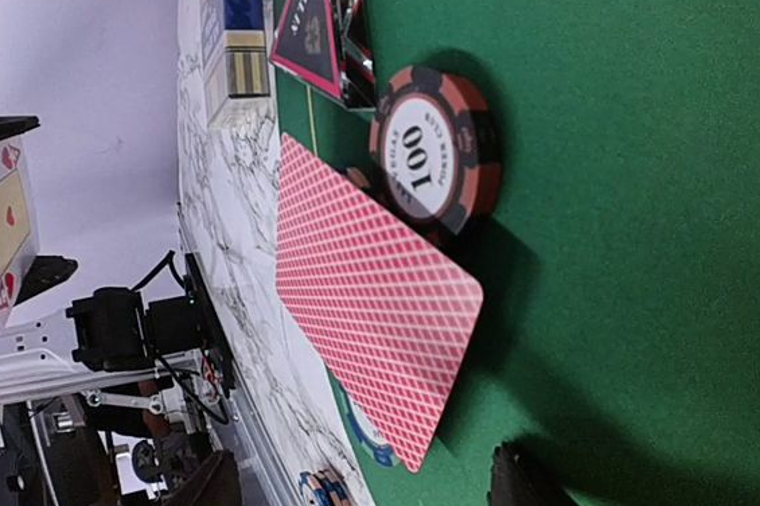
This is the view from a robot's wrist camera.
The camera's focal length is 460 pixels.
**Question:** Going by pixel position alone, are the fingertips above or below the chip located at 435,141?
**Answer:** below

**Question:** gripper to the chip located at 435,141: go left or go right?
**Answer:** right

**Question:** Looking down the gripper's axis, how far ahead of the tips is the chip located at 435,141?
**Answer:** about 0.029 meters

